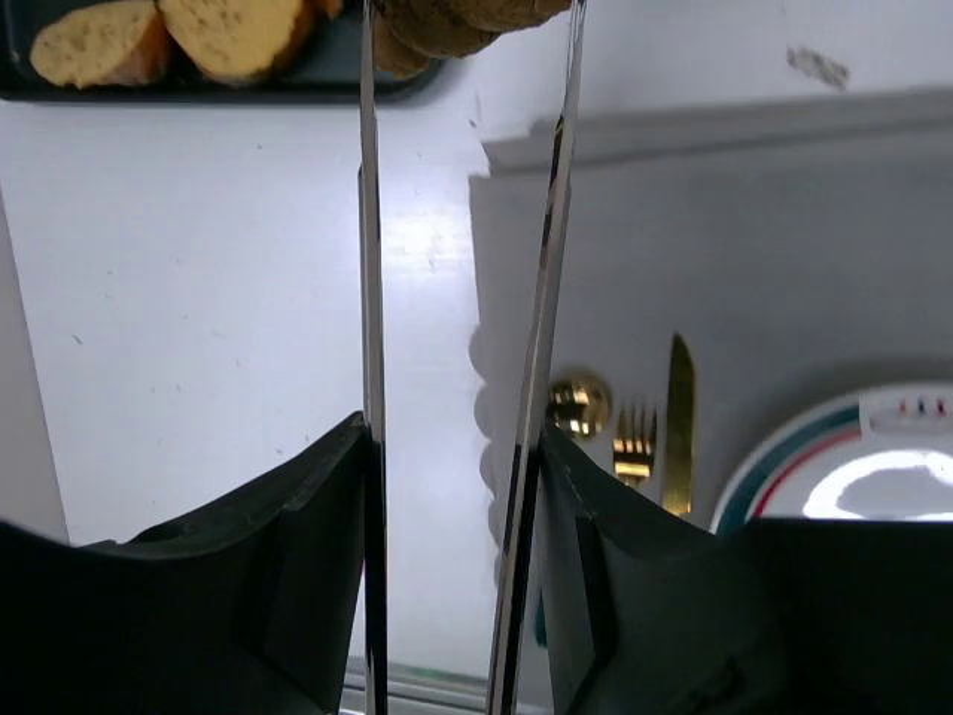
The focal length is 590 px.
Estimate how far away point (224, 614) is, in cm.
6.3
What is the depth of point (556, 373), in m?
0.343
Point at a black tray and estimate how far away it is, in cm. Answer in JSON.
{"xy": [322, 78], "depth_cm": 34.8}
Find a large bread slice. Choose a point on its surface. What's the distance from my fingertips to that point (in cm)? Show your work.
Where the fingertips would meet: at (452, 428), depth: about 14.9 cm
Large bread slice: at (240, 40), depth: about 33.1 cm
Forward = object depth - fingertip depth = 33.1 - 14.9 = 18.2 cm
Right of the fingertips: about -12.9 cm
Down from the fingertips: about -20.1 cm
Distance = sqrt(forward^2 + right^2 + down^2) = sqrt(18.2^2 + (-12.9)^2 + (-20.1)^2) = 30.0 cm
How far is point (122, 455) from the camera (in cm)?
45.1
